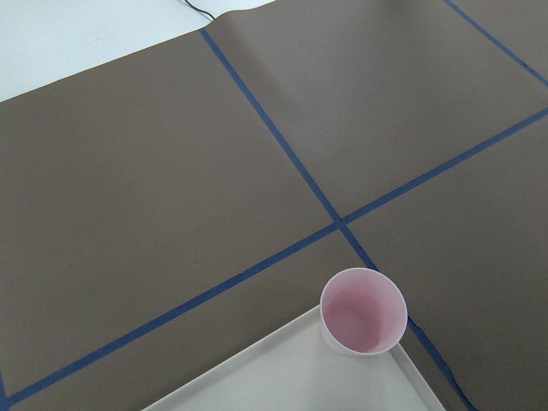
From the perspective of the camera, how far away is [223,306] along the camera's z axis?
0.435 m

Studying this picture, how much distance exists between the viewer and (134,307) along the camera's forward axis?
1.422ft

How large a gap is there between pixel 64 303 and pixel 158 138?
23.5 cm

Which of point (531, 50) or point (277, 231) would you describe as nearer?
point (277, 231)

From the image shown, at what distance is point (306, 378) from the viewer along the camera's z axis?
1.315ft

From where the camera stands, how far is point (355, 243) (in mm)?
471

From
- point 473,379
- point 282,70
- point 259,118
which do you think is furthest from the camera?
point 282,70

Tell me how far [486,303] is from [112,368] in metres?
0.405

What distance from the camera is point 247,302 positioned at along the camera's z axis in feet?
1.434

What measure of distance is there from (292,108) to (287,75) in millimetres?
62

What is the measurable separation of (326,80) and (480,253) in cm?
31.7

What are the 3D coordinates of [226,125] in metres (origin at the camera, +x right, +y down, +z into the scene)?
(-0.066, -0.114, 0.548)

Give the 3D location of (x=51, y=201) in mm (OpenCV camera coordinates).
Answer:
(-275, -8, 492)

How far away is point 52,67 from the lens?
28.79 inches

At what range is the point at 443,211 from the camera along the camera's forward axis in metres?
0.491

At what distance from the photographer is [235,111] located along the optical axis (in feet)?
1.834

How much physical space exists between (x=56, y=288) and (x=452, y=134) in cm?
53.4

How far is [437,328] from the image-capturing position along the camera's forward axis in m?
0.427

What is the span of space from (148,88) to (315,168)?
271 mm

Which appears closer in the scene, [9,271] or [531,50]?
[9,271]

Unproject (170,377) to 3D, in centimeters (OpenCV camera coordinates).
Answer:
(-10.4, 17.1, 40.1)

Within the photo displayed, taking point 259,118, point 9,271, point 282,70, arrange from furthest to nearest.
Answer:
point 282,70, point 259,118, point 9,271

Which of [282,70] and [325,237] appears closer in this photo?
[325,237]
